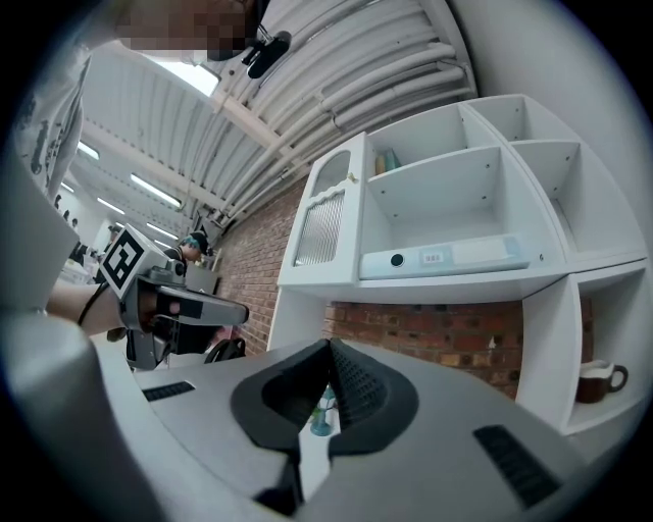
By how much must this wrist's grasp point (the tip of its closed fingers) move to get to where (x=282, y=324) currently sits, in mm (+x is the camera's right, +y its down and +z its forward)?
(-157, 176, 404)

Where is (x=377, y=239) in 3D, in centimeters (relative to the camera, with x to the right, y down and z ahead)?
(14.7, -6.4, 45.7)

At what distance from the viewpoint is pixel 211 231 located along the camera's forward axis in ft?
11.011

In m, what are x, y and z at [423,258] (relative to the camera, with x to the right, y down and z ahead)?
(0.177, -0.003, 0.261)

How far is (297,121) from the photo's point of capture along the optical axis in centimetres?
105.6

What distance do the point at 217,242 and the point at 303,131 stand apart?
12.360 ft

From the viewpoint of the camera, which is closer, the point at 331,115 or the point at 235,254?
the point at 331,115

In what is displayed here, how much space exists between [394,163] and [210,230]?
4.287 metres

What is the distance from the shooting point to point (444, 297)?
1.087ft

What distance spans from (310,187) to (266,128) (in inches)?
60.07

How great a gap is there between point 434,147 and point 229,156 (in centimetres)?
259.4

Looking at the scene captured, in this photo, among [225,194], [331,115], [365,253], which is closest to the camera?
[365,253]

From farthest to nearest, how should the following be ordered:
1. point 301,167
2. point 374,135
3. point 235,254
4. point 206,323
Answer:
point 235,254 → point 301,167 → point 374,135 → point 206,323

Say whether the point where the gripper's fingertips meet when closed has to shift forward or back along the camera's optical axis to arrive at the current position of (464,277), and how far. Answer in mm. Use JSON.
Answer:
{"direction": "forward", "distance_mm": 100}

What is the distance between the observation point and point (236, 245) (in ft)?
7.714

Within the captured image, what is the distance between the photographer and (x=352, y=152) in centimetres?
54.0

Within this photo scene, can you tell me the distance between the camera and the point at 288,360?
7.2cm

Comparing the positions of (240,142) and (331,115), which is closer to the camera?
(331,115)

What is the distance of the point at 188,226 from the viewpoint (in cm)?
378.7

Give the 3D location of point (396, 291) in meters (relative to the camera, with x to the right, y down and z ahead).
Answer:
(0.150, 0.069, 0.323)

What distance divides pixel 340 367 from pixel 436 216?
24.60 inches

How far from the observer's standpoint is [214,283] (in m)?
2.208

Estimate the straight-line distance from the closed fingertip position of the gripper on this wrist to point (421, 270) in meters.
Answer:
0.234

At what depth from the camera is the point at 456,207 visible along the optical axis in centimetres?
43.8

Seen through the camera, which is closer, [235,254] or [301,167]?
[301,167]

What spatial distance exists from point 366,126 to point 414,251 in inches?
51.34

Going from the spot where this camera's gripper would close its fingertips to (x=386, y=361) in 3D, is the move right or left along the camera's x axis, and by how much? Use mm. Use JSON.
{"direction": "right", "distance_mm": 38}
